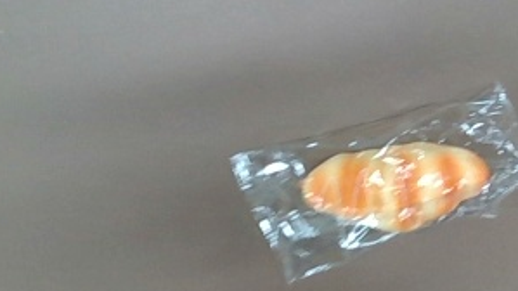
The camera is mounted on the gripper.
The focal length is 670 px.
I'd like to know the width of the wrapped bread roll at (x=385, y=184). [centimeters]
Approx. 6.7 cm.
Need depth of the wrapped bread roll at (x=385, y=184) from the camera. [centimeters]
Approx. 48.8 cm.
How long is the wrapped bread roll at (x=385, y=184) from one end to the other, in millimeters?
Approx. 140 mm.
